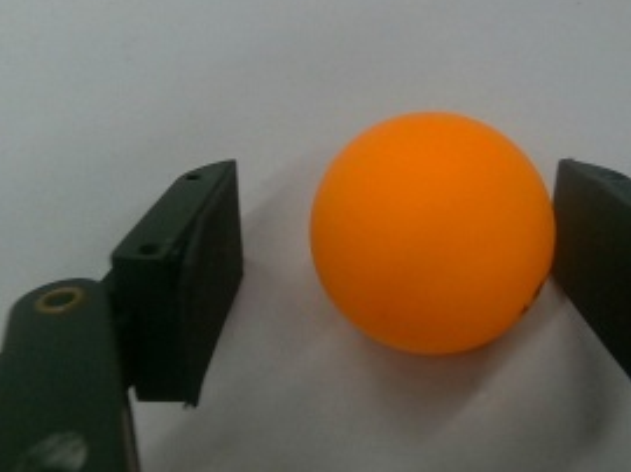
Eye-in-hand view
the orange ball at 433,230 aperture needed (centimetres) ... 4
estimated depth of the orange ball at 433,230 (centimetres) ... 7
